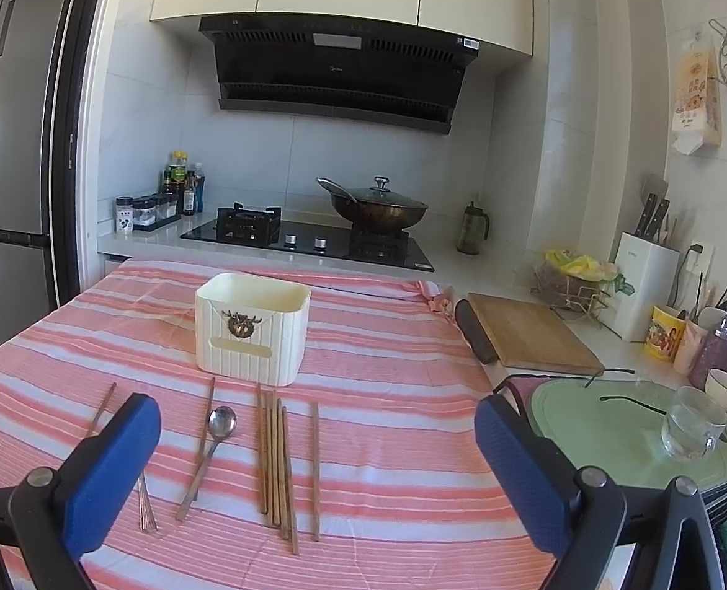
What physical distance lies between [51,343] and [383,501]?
58.6 centimetres

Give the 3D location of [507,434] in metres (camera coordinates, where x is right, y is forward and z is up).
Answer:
(0.040, 0.095, -0.038)

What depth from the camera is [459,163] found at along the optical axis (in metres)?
1.432

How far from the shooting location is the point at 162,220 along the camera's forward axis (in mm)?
1138

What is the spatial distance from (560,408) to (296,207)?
4.141ft

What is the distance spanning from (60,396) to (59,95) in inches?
34.29

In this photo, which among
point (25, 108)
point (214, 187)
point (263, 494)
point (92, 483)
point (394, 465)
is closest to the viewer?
point (92, 483)

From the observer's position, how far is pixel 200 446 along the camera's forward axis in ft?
1.307

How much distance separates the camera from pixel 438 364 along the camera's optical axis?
67.9cm

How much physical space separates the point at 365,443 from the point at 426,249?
3.185 feet

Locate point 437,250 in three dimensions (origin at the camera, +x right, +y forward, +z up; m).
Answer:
(0.270, 1.374, 0.162)

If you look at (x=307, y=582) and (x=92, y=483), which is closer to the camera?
(x=92, y=483)

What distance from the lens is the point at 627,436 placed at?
0.411 metres

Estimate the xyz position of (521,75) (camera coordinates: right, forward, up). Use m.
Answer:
(0.558, 1.057, 0.724)

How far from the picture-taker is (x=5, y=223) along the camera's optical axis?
832 millimetres

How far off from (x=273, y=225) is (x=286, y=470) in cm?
95.6

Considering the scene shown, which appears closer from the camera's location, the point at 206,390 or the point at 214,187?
the point at 206,390

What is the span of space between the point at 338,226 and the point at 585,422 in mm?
1216

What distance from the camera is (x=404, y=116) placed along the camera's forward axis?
1280 mm

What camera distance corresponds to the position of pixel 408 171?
1446 mm

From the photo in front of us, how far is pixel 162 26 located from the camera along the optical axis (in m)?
0.949

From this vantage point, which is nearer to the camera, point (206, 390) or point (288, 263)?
point (206, 390)

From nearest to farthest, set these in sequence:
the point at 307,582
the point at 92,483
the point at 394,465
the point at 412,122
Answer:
the point at 92,483, the point at 307,582, the point at 394,465, the point at 412,122
